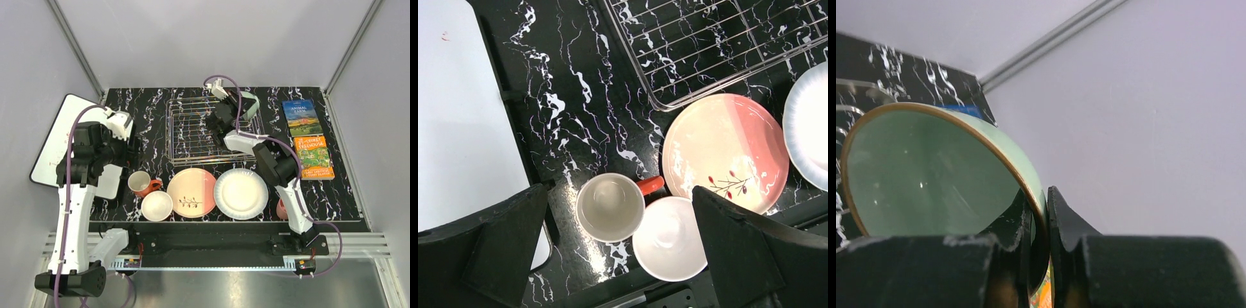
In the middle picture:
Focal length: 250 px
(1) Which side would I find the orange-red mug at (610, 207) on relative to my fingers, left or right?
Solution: left
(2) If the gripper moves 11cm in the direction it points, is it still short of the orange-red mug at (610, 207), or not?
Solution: No
